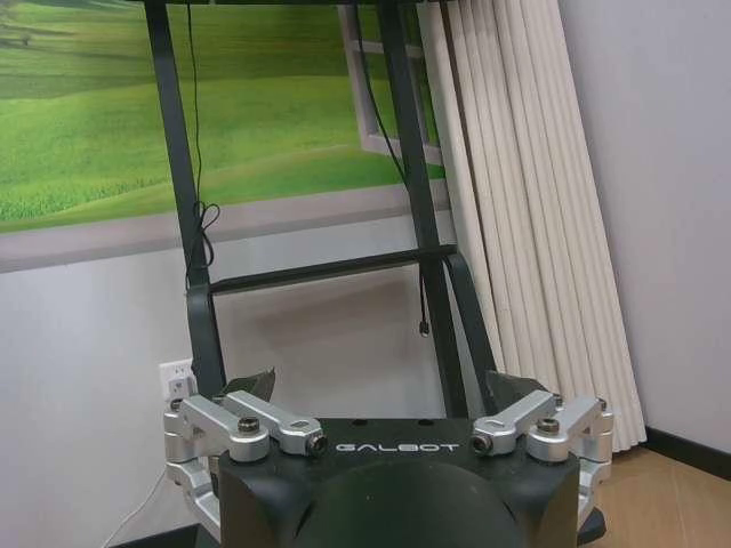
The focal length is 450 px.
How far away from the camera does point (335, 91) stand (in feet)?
3.710

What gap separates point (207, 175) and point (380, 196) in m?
0.426

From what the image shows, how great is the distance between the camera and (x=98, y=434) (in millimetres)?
979

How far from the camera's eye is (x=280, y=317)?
1078mm

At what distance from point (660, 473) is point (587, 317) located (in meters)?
0.379

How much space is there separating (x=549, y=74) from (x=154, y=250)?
3.438 feet

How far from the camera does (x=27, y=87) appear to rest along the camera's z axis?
0.973 metres

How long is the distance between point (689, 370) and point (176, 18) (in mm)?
1436

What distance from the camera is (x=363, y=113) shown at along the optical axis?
1145 mm

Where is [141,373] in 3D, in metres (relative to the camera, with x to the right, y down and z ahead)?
(-0.493, 0.218, 1.002)

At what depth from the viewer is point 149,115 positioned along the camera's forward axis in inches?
40.46

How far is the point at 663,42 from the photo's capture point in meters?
0.934

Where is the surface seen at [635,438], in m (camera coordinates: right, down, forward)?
(0.692, 0.406, 1.112)

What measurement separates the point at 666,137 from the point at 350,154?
711 millimetres

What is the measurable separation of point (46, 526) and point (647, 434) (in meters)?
1.424

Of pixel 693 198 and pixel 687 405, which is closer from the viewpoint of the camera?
pixel 693 198

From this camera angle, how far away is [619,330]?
1.117 meters

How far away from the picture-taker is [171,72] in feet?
2.975

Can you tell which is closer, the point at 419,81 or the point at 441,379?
the point at 441,379

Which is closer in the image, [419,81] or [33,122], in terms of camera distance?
[33,122]

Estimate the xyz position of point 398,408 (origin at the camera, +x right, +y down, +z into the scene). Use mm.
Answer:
(97, 333, 1135)
